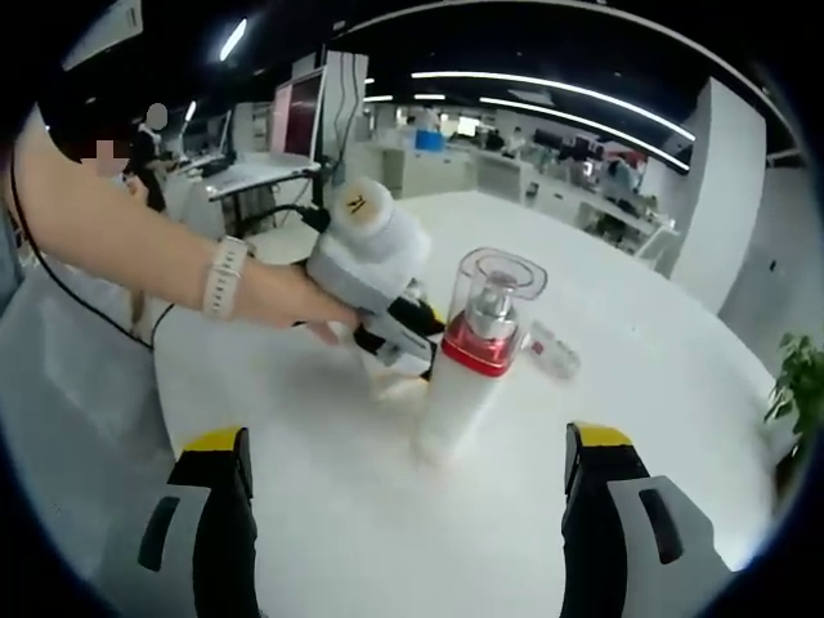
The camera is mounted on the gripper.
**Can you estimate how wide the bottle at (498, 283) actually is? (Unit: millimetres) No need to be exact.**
35mm

